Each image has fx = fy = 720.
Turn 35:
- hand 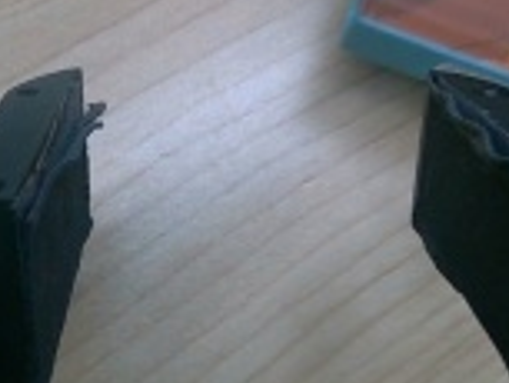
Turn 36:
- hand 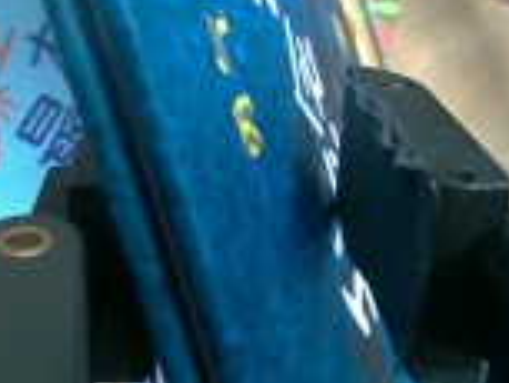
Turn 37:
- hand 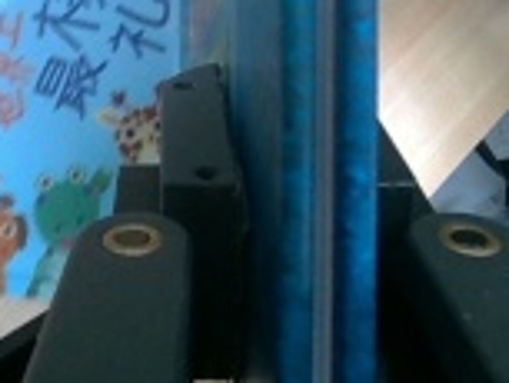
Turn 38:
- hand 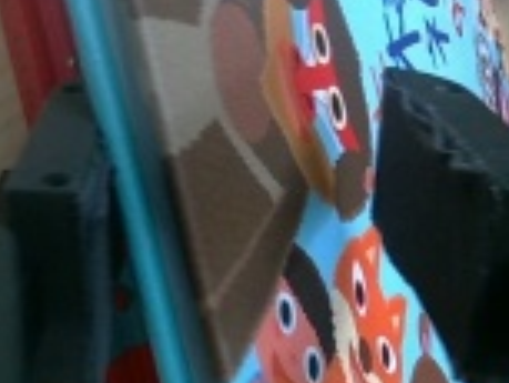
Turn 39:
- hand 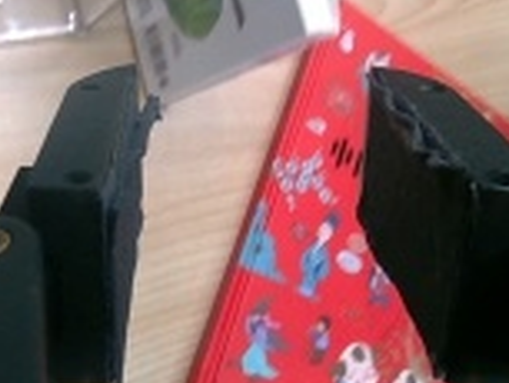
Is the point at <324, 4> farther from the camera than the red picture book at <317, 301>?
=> No.
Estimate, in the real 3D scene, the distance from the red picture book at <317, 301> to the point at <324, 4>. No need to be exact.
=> 19 centimeters.
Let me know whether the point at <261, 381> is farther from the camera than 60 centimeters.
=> No.
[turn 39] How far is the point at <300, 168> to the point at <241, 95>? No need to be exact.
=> 5 centimeters.
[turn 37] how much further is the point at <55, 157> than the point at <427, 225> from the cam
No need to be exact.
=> 24 centimeters.
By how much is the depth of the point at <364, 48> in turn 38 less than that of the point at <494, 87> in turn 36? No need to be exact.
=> 26 centimeters.
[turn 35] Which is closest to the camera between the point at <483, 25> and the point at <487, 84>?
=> The point at <487, 84>.
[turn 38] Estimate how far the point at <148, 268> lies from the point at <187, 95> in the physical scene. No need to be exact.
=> 2 centimeters.
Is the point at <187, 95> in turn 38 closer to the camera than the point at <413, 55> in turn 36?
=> Yes.
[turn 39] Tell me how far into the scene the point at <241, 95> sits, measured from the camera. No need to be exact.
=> 40 centimeters.
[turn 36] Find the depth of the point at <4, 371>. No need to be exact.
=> 6 centimeters.
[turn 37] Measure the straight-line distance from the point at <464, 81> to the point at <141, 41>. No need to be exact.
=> 23 centimeters.
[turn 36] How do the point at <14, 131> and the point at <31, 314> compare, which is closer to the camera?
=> The point at <31, 314>.
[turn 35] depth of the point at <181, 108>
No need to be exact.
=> 13 centimeters.
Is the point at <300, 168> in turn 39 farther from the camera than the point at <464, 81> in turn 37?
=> No.
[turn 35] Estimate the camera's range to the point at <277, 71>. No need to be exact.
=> 14 centimeters.
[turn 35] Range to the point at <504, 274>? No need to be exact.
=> 8 centimeters.
